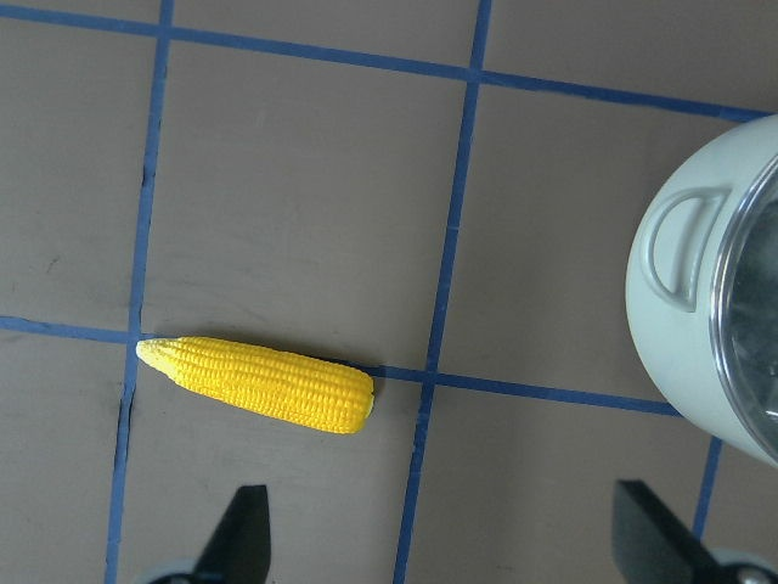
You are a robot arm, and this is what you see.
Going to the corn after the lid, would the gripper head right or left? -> left
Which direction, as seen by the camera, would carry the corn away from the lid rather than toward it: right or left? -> left
